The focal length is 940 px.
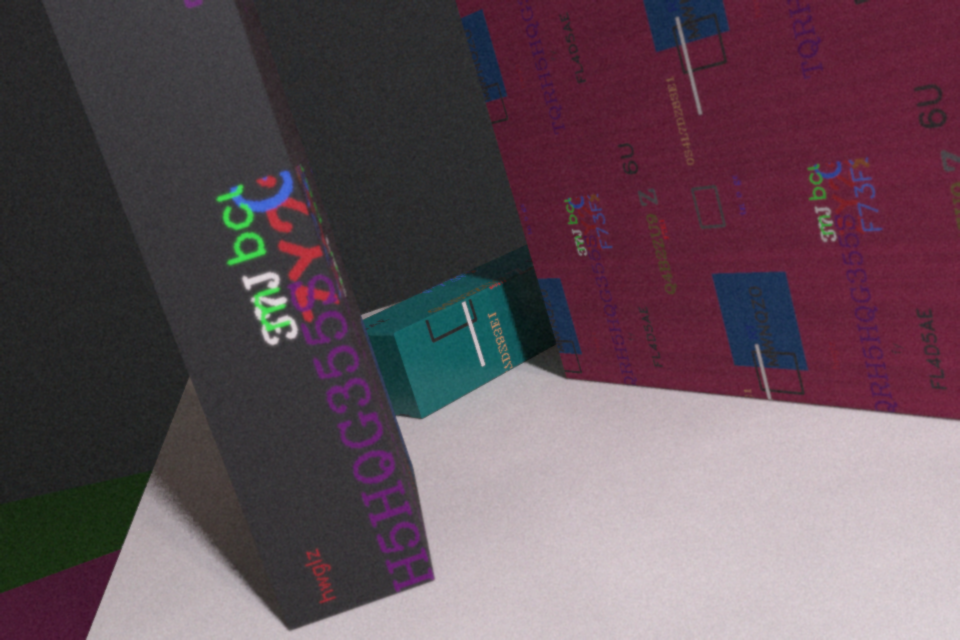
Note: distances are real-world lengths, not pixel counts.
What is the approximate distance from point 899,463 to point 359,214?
3354 mm

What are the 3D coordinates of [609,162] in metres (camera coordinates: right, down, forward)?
(0.042, -0.051, 0.304)

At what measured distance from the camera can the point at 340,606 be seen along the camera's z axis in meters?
0.240

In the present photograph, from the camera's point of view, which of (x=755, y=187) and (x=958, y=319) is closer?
(x=958, y=319)

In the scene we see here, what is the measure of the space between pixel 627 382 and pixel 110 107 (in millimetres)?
199

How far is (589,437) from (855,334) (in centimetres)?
8.9

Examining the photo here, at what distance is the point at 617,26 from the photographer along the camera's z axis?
0.280 meters

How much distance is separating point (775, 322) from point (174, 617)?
193 millimetres

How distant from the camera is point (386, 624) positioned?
22.9 centimetres

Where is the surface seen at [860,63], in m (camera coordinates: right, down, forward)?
(0.091, -0.061, 0.225)

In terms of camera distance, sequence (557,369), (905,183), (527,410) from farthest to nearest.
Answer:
(557,369) → (527,410) → (905,183)

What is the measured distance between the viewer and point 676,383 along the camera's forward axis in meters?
0.318

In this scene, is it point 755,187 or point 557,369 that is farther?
point 557,369

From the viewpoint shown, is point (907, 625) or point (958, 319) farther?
point (958, 319)

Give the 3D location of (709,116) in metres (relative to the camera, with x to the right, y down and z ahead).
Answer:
(0.065, -0.058, 0.266)

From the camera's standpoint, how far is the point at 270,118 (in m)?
0.215

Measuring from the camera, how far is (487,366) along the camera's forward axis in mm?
392

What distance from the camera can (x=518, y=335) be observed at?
1.321 ft

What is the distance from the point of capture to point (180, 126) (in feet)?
0.696

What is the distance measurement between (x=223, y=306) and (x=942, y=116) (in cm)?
17.2

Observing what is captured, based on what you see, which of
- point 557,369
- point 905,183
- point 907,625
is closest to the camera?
point 907,625

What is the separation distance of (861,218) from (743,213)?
0.120 ft

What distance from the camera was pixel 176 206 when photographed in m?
0.216
